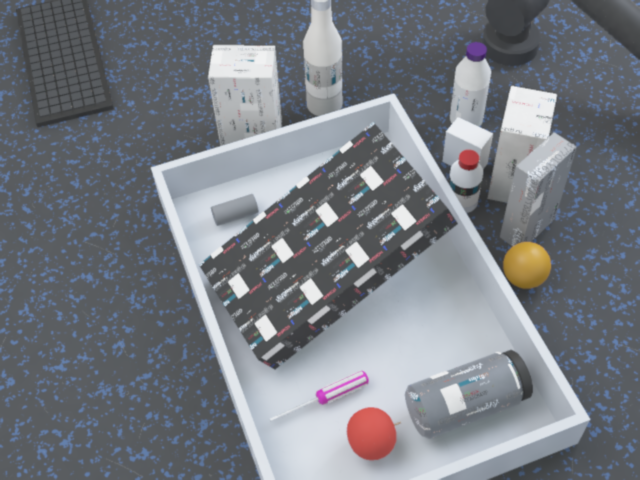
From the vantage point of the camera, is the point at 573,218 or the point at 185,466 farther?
the point at 573,218

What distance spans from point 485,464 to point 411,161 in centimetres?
51.7

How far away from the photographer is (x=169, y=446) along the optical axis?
120.5 centimetres

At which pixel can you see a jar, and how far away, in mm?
(468, 393), 1157 mm

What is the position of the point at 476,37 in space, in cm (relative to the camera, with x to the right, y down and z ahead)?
(27.9, -36.1, 163.4)

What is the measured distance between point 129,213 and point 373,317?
422mm

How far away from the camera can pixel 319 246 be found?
1241 millimetres

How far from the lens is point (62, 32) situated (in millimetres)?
1648

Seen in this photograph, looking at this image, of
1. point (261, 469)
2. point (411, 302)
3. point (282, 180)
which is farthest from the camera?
point (282, 180)

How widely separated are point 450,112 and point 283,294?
0.49m

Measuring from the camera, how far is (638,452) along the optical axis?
1182mm

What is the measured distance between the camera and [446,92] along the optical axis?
1.56 meters

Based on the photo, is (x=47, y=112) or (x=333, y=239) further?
(x=47, y=112)

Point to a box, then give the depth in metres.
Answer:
[325,246], 1.237 metres

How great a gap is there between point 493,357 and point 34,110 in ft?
2.86

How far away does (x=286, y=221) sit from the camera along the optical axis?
1.28m

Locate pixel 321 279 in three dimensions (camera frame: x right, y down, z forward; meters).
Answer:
(0.002, 0.053, 1.221)

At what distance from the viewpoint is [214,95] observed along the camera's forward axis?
1389 millimetres

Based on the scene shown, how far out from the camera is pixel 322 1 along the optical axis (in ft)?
4.45
